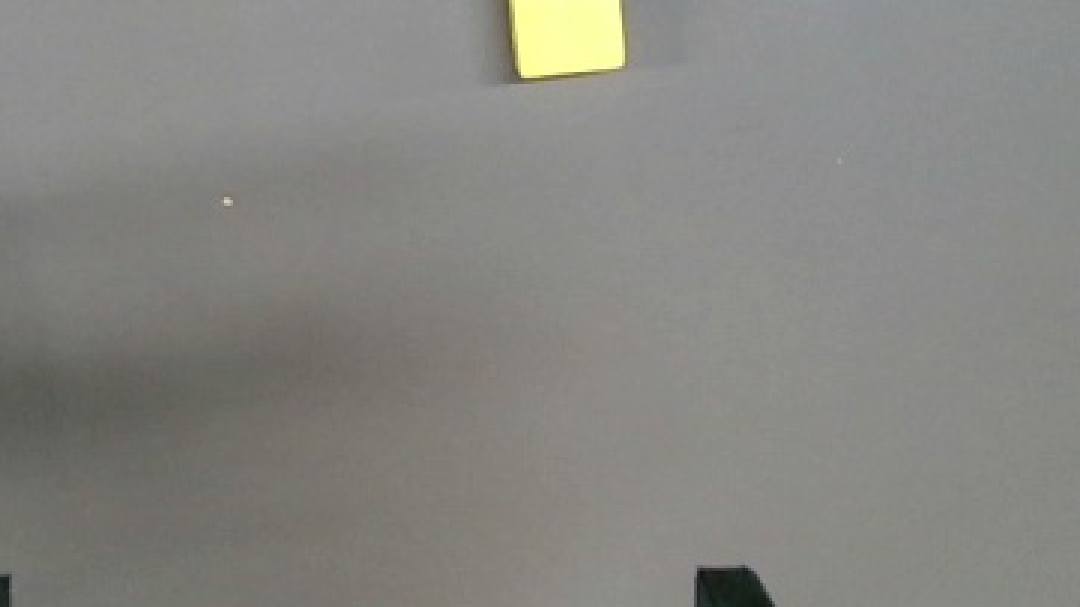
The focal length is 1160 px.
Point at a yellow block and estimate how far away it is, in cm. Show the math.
Location: (566, 4)
Opposite edges: (513, 25), (620, 13)
Apparent span = √((620 − 513)² + (25 − 13)²) = 108 px
Real span ≈ 4.9 cm
Depth = focal length × real span / apparent span = 1160 × 4.9 / 108 = 52.6 cm
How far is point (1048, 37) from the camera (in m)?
0.565
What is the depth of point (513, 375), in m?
0.604
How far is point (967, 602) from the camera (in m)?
0.615
